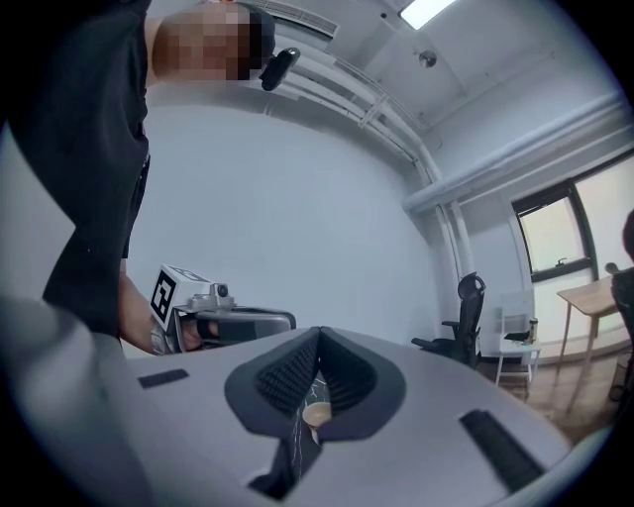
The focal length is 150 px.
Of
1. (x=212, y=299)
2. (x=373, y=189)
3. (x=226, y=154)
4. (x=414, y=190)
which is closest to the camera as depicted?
(x=212, y=299)

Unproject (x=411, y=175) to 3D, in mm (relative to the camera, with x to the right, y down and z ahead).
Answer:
(1363, -1161, 1869)

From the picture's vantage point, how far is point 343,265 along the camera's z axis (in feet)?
3.400

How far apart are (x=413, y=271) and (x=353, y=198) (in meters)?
1.021

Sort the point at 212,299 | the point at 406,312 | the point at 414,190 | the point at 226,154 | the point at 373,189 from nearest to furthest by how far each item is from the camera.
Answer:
the point at 212,299 → the point at 226,154 → the point at 406,312 → the point at 373,189 → the point at 414,190

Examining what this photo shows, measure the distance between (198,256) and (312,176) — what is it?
954mm

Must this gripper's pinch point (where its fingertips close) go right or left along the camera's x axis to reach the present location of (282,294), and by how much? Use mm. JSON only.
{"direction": "left", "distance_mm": 199}

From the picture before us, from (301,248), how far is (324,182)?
23.79 inches

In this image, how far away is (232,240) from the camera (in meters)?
0.733

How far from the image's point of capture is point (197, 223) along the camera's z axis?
659 mm

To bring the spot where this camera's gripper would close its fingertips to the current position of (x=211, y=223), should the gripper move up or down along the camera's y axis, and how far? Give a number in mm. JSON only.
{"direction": "up", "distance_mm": 217}

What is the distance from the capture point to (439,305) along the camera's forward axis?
163.6cm

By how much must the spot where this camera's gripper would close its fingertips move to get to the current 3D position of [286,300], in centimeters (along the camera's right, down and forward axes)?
(-17.8, 20.9, 69.0)

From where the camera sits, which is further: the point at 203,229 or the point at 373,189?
the point at 373,189

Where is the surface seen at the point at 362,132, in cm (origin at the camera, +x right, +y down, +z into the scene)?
(59.9, -173.3, 173.8)

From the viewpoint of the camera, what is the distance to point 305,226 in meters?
0.963

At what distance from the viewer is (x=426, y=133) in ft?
5.047

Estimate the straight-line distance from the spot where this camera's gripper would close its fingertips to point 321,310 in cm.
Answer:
82.8

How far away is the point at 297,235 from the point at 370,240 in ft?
2.158

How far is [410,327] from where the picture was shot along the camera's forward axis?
1.260m

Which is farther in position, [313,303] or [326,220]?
[326,220]

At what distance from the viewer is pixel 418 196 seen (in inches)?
58.46

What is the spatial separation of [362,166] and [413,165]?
106.6 cm

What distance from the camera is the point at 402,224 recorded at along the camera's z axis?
61.94 inches

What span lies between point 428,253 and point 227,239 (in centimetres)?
220.7

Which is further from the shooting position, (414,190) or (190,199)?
(414,190)

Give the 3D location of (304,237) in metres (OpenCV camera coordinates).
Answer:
(-0.099, -0.105, 0.943)
